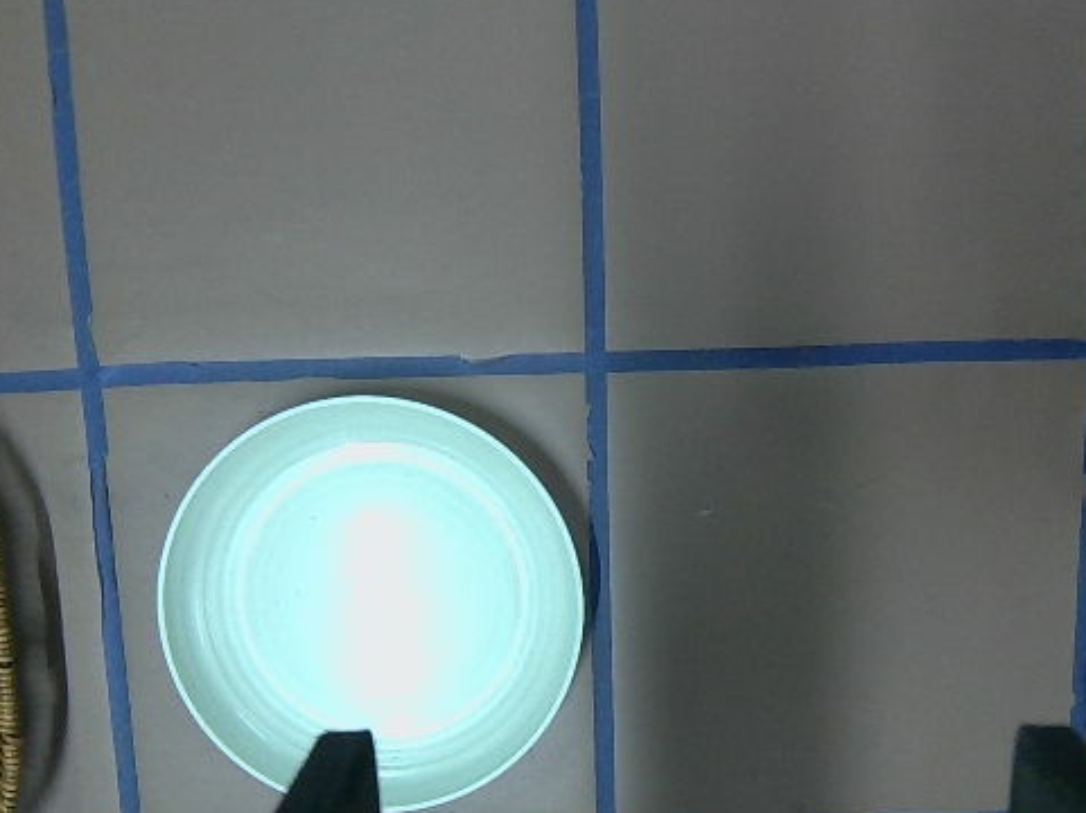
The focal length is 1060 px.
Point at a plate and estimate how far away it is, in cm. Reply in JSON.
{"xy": [375, 599], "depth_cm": 50.4}
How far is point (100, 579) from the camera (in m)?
0.507
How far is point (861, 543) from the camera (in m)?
0.511
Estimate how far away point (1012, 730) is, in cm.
52.7
